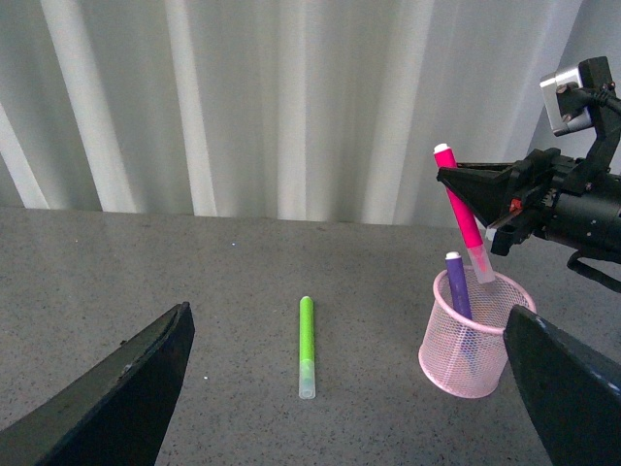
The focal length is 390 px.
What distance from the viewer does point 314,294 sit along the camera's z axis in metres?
0.499

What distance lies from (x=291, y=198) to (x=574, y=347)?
0.572m

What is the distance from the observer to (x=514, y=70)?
52.8cm

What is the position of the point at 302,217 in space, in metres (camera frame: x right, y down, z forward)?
(-0.013, -0.035, 0.654)

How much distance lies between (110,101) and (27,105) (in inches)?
5.50

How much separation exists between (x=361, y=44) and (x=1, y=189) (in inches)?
25.58

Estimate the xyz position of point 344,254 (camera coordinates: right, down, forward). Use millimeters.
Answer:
(52, 24, 581)

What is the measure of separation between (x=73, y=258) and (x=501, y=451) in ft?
1.863

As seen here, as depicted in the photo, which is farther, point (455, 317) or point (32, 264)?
point (32, 264)

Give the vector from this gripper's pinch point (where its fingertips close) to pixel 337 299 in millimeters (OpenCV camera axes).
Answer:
(25, 55, 389)

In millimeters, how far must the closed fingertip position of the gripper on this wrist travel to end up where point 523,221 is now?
218

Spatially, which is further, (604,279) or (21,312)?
(21,312)

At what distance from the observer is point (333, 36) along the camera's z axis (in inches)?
20.16

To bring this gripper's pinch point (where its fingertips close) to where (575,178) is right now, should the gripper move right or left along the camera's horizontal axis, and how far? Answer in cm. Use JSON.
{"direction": "right", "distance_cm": 16.7}

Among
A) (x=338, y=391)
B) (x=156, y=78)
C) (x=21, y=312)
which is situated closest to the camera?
(x=338, y=391)

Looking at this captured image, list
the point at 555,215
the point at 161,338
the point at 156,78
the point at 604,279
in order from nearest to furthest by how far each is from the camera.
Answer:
the point at 161,338 → the point at 555,215 → the point at 604,279 → the point at 156,78

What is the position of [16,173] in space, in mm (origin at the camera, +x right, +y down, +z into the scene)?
(-480, -107, 628)

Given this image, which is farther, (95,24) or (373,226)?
(373,226)

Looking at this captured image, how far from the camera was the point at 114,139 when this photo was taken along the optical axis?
586mm

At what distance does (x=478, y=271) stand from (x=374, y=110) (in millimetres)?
321

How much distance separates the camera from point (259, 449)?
0.322m

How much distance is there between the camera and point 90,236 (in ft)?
1.964

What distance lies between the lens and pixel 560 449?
0.265ft

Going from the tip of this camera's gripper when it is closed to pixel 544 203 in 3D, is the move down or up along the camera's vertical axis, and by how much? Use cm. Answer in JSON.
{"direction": "up", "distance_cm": 4.6}

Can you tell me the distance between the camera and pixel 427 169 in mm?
628

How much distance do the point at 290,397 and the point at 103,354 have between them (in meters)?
0.203

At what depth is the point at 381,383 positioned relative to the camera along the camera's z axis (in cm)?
38.4
